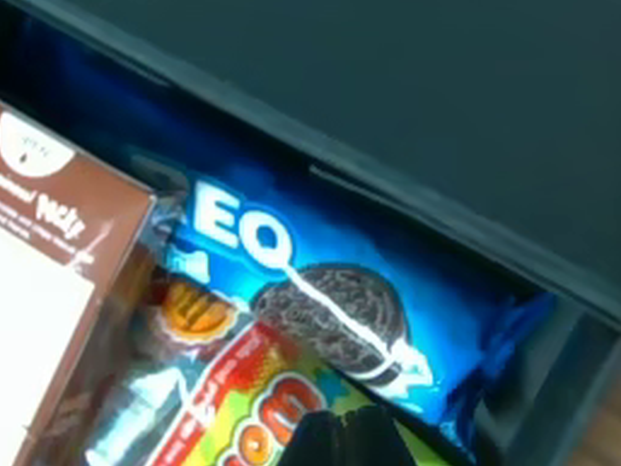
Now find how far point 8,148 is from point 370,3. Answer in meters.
About 0.104 meters, straight-line.
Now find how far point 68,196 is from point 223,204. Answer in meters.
About 0.041 meters, straight-line.
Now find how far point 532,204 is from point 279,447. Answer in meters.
About 0.104 meters, straight-line.
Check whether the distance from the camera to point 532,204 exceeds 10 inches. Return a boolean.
False
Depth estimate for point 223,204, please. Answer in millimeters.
It's 221 millimeters away.
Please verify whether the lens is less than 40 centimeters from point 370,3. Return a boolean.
True
